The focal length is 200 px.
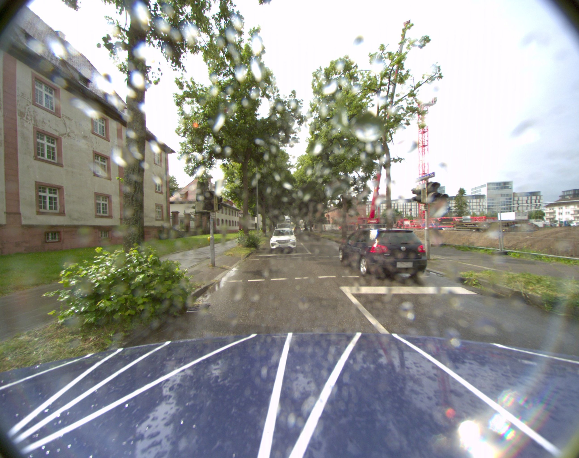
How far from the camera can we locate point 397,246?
475 centimetres

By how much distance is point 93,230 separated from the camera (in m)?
15.9

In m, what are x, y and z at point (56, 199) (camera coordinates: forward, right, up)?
(13.69, -15.78, 2.13)

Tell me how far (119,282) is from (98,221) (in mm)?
18381

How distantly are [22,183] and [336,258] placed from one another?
18323mm

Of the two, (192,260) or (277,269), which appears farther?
(192,260)

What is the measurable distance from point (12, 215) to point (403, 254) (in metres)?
19.2

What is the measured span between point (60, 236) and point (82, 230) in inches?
60.7

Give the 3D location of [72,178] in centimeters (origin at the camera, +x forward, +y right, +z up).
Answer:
(1446, -1551, 374)

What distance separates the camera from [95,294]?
298cm

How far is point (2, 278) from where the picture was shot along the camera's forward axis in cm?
594

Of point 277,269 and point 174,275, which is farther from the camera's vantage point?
point 277,269

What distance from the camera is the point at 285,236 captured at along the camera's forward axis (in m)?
13.4

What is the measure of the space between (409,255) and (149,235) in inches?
1005

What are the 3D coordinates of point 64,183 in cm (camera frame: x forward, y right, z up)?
(1393, -1550, 327)

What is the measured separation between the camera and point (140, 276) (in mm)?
3455

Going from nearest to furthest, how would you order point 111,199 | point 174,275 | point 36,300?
point 174,275, point 36,300, point 111,199

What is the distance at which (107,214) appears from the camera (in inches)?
688

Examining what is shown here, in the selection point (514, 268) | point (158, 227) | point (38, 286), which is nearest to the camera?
point (38, 286)

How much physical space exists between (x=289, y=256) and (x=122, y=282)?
28.9ft

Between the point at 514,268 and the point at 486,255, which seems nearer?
the point at 514,268

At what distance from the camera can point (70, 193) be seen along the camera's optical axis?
1432cm

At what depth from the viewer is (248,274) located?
7431 millimetres
